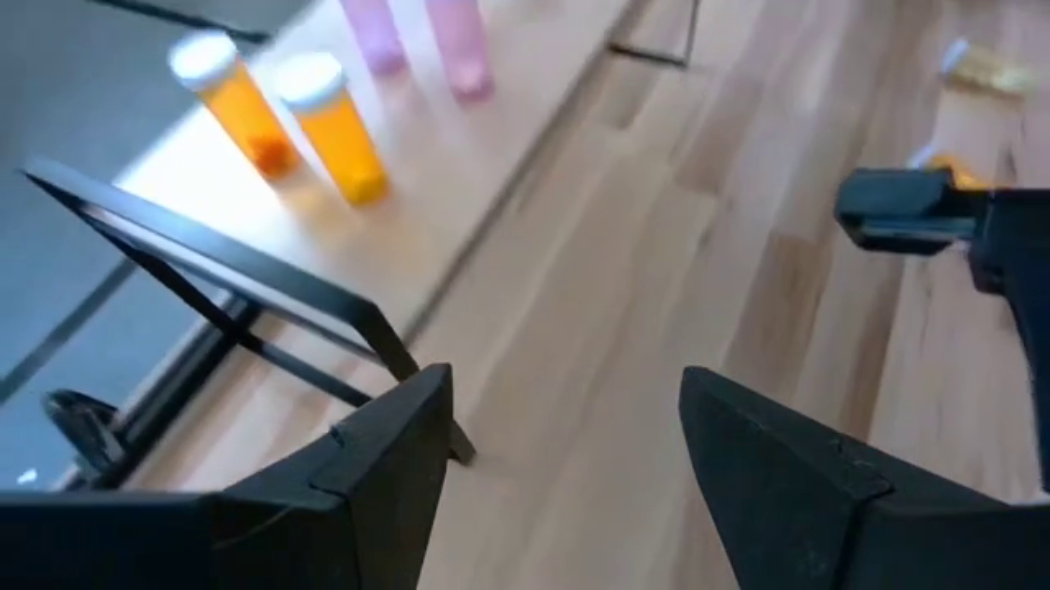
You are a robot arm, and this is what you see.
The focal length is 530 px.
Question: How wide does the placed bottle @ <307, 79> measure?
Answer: 0.021 meters

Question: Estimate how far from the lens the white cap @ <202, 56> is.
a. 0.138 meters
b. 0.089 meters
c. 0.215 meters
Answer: c.

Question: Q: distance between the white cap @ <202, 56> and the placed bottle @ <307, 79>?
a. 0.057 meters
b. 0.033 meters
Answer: a.

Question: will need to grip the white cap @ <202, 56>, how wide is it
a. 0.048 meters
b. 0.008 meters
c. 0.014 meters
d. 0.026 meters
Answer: d.

